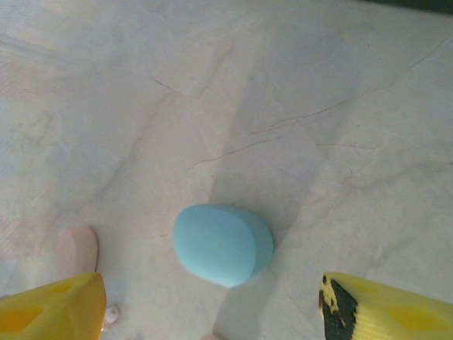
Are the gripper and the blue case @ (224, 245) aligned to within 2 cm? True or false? false
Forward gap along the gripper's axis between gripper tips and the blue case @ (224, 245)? Roughly 0.058 m ahead of the tips.
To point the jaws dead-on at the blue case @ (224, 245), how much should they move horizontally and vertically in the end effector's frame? Shift 0.007 m to the right and 0.030 m down.
